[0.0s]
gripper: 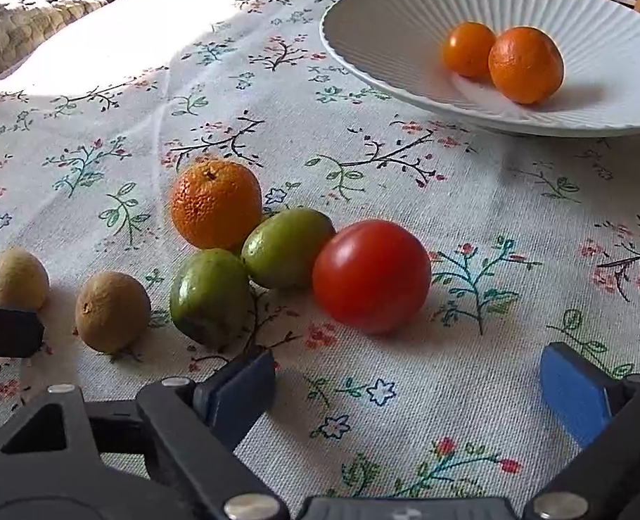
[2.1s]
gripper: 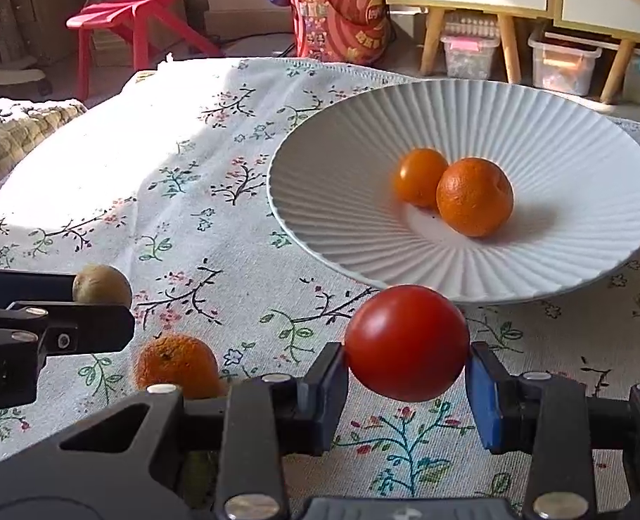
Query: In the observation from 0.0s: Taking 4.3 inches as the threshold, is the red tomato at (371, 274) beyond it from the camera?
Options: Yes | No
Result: Yes
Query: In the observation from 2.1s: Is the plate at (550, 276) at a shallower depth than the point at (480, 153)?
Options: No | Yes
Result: Yes
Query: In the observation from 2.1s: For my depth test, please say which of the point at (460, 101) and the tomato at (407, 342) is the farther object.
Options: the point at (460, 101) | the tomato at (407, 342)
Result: the point at (460, 101)
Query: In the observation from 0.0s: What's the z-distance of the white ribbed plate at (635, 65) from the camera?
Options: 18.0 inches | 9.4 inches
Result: 9.4 inches
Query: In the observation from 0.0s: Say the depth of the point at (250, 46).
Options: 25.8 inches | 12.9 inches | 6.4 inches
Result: 12.9 inches
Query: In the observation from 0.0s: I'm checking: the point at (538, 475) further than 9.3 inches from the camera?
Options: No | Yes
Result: No
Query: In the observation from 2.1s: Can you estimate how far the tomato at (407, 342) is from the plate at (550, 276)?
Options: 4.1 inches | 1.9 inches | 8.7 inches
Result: 4.1 inches
